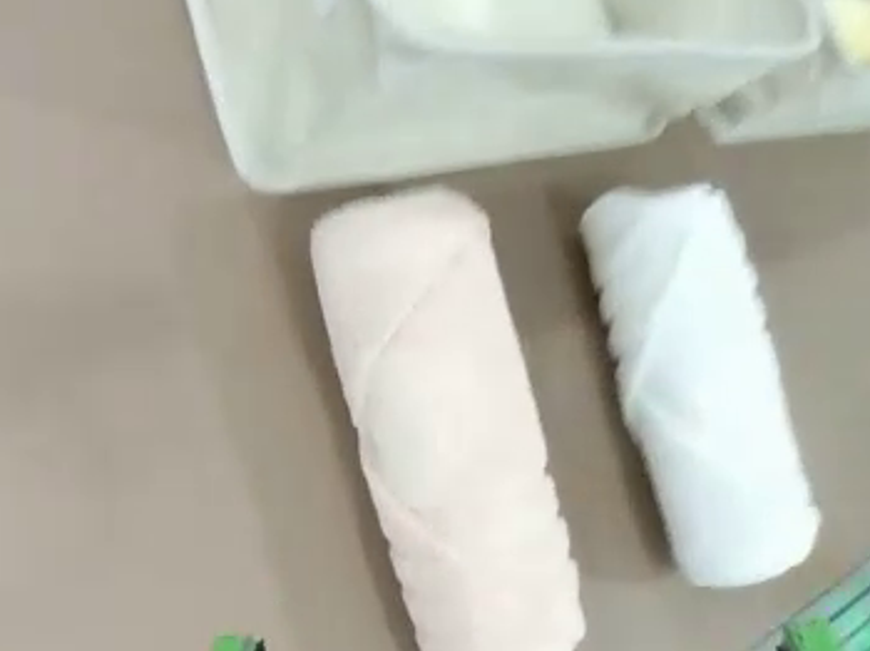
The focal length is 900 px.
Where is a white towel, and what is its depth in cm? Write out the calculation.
Location: (669, 264)
Opposite edges: (649, 195), (752, 581)
Span in the image = sqrt((752 - 649)^2 + (581 - 195)^2) = 400 px
Real span: about 20.1 cm
Depth = focal length * real span / span in the image = 900 * 20.1 / 400 = 45.2 cm
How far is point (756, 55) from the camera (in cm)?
38.9
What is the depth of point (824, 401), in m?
0.592
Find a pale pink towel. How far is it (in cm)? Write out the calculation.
Location: (431, 368)
Opposite edges: (367, 475), (540, 431)
Span in the image = sqrt((540 - 367)^2 + (475 - 431)^2) = 179 px
Real span: about 7.2 cm
Depth = focal length * real span / span in the image = 900 * 7.2 / 179 = 36.2 cm
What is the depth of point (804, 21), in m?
0.432
